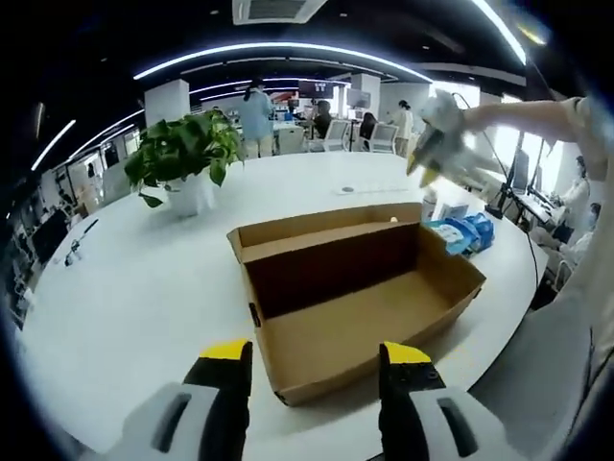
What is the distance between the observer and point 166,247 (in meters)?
0.390

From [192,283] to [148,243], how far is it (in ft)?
0.832

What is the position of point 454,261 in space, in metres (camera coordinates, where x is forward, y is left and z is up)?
(0.258, -0.211, -0.017)

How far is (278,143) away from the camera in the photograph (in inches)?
106.63

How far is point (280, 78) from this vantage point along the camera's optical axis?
429.5 cm

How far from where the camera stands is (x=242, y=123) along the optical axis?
2.251 m

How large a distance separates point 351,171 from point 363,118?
279.8 centimetres

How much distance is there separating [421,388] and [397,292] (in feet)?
0.864

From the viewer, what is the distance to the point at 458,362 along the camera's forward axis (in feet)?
0.665

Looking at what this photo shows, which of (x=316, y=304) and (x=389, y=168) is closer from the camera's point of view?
(x=316, y=304)

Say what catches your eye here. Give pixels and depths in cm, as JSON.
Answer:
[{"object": "potted plant", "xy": [187, 158], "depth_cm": 37.0}, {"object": "box", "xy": [360, 288], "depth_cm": 31.4}]

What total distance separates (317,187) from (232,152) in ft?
0.955

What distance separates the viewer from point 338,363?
21.8 cm

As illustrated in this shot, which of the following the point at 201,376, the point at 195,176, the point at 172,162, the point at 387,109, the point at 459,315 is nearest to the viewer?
the point at 201,376

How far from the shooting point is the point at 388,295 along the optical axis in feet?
0.995

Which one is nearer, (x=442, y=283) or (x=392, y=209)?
(x=442, y=283)

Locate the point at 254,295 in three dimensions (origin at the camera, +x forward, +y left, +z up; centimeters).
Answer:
(23.0, 7.4, -5.4)

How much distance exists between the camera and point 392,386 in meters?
0.066
